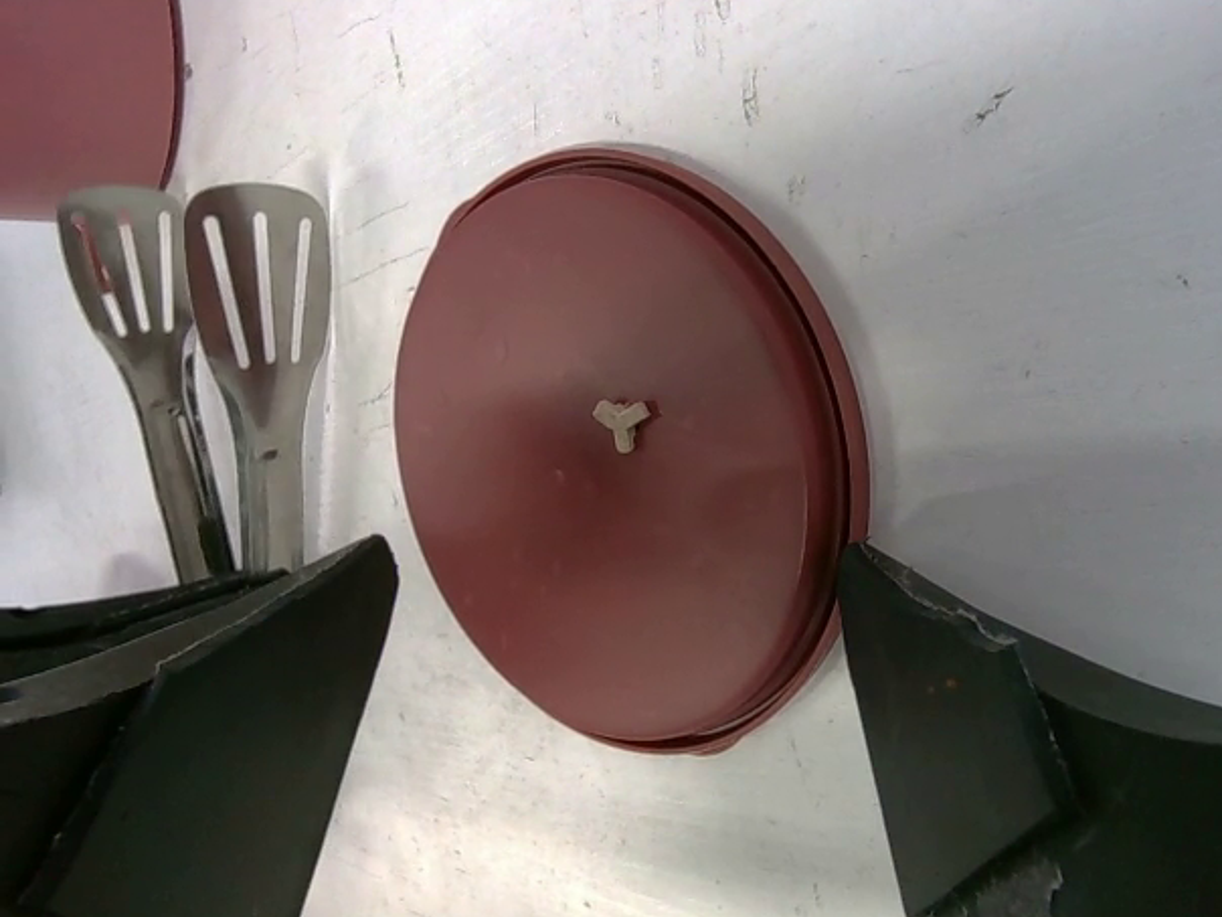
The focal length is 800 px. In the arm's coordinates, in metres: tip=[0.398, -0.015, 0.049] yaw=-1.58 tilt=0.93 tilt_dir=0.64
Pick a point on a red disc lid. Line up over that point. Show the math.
Red disc lid: at (632, 454)
Where the gripper would land: (686, 534)
Offset right in the image ≈ -0.014 m
Offset up in the image ≈ 0.016 m
Image right, in the arm's axes = (cos(yaw), sin(yaw)) = (cos(-1.58), sin(-1.58)) = (-0.009, -1.000)
Image up, in the arm's axes = (-sin(yaw), cos(yaw)) = (1.000, -0.009)
Move = offset right * image right + offset up * image up = -0.014 * (-0.009, -1.000) + 0.016 * (1.000, -0.009) = (0.016, 0.014) m
Goal = tip + move = (0.398, -0.015) + (0.016, 0.014) = (0.414, -0.001) m
Length of the move = sqrt(0.016^2 + 0.014^2) = 0.021 m
Lined up to begin with (within 0.02 m)? 0.021 >= 0.02, so no
